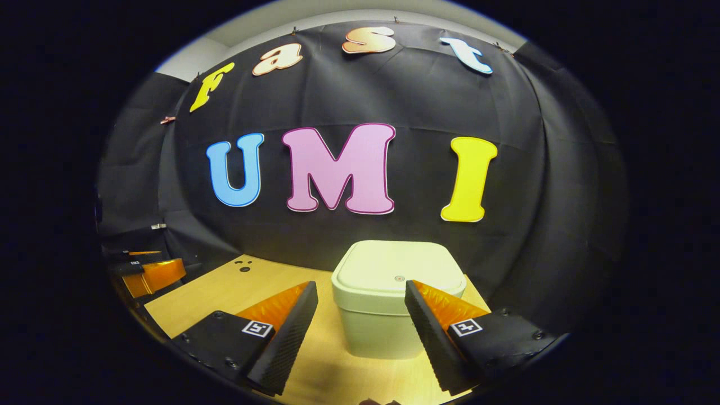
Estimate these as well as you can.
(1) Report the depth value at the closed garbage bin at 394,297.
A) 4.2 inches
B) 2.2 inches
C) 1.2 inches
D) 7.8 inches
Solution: D)
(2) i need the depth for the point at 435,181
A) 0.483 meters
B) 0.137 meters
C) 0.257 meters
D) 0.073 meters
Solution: A)
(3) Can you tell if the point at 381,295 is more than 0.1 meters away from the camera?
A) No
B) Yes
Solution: B)
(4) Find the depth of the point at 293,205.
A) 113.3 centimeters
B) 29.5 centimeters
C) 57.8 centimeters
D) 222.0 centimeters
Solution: C)
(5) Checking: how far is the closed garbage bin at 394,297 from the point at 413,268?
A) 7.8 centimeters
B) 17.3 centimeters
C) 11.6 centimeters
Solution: A)
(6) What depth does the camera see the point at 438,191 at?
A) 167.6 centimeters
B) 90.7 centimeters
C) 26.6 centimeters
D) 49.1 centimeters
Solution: D)
